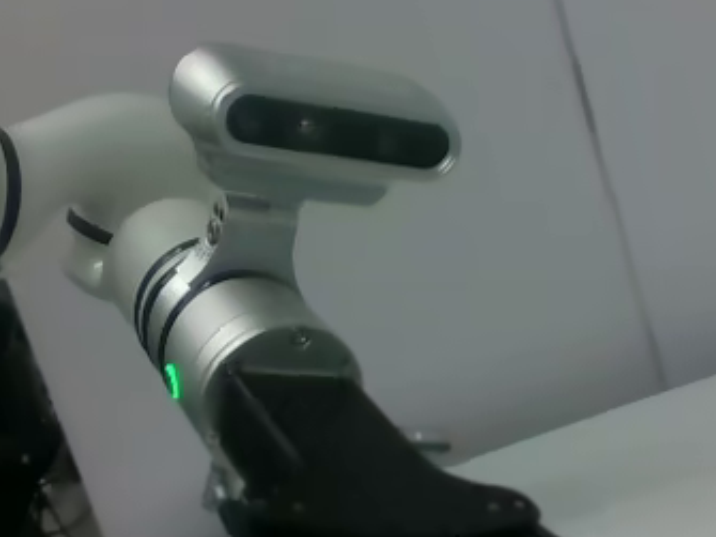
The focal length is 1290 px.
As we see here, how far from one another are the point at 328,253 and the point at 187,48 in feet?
0.554

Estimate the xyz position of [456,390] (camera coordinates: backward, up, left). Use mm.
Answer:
(-919, -87, -70)

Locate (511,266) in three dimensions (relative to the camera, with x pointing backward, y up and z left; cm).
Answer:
(-90.8, 0.1, -10.8)

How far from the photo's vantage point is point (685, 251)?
0.912 m

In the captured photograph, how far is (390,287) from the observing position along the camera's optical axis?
2.975ft

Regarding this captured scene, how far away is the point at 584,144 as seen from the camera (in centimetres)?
89.8

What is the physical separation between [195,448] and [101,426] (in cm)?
6.4

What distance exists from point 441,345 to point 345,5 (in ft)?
0.800

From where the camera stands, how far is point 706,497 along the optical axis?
662mm

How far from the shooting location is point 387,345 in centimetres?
91.2

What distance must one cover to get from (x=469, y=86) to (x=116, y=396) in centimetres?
31.7

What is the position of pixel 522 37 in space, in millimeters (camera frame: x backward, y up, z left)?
(-885, 156, -111)

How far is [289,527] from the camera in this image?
0.373m

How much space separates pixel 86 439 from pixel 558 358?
332 millimetres

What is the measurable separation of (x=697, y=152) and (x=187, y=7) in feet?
1.186

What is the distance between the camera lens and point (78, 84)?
845mm

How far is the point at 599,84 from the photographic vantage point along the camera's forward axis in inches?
35.12

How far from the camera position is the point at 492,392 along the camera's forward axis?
36.21 inches
